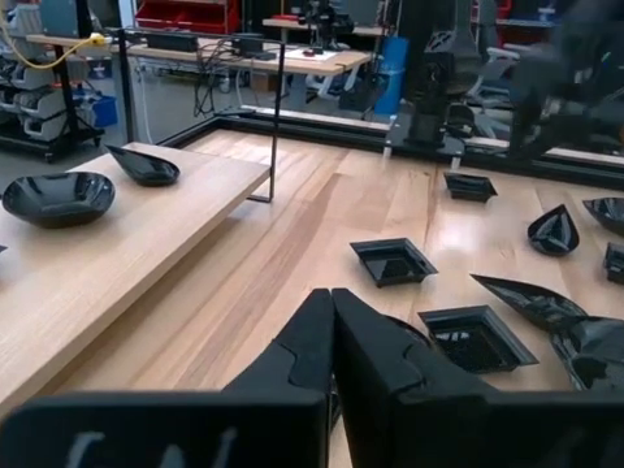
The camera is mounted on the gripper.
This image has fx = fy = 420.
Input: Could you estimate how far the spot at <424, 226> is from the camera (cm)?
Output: Approximately 49.0 cm.
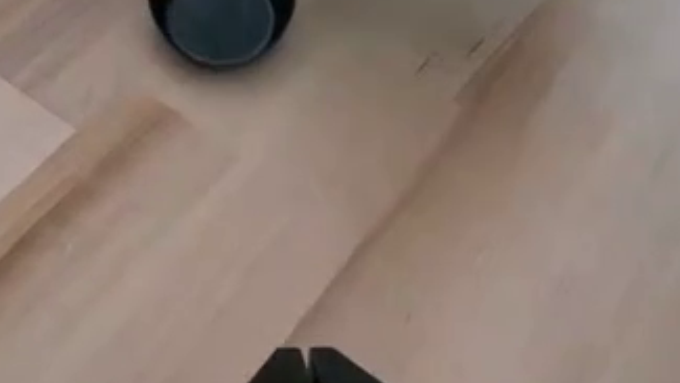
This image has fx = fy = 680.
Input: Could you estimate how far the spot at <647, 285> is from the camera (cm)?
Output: Approximately 22.5 cm.
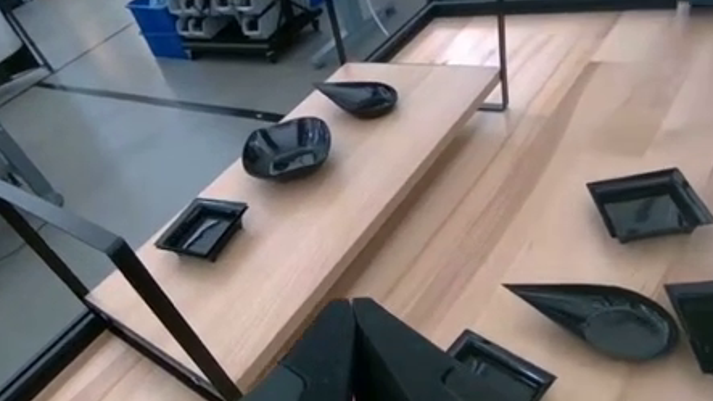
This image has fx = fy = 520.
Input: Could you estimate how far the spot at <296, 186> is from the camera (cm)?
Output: Approximately 47.3 cm.
